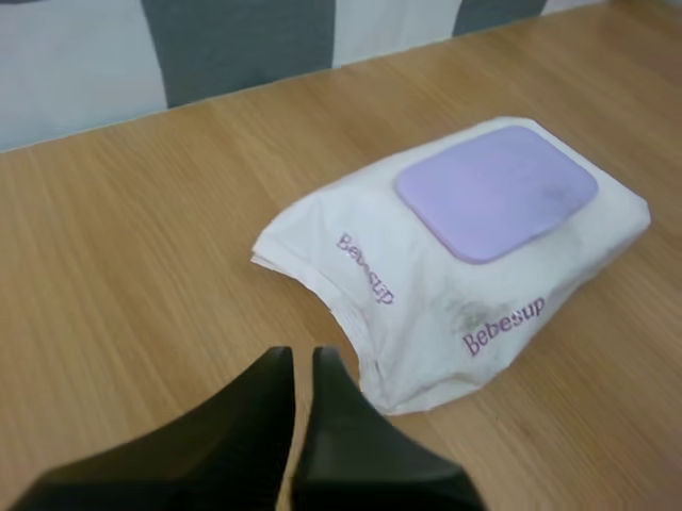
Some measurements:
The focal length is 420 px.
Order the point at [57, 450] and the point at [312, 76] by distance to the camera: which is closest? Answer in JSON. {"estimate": "point at [57, 450]"}
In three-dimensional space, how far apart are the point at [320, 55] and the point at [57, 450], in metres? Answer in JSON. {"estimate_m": 0.340}
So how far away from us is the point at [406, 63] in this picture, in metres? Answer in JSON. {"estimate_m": 0.405}
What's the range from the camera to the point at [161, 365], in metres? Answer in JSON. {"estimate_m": 0.215}
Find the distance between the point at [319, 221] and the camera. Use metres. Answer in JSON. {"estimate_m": 0.213}
